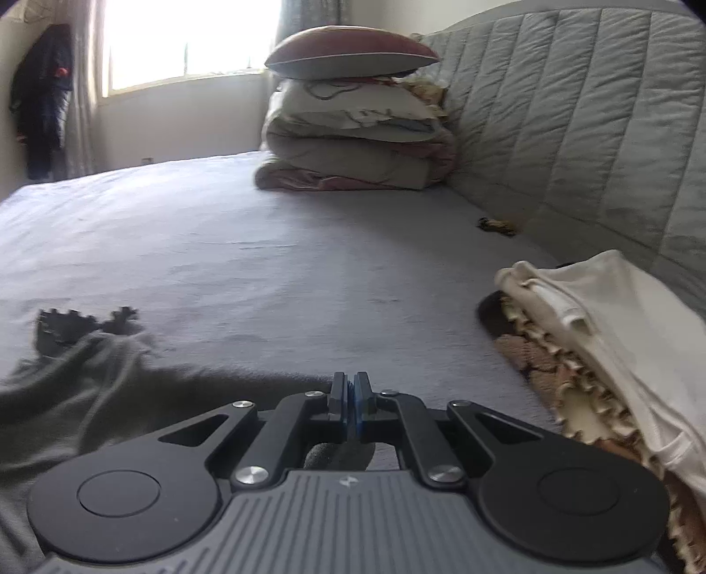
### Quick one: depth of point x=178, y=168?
About 109.9 centimetres.

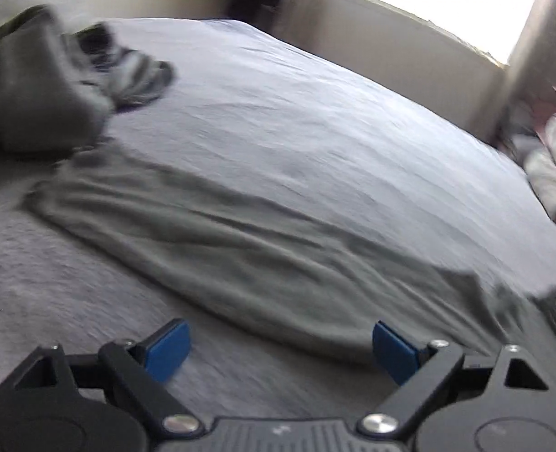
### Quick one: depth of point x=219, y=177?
About 27.5 centimetres.

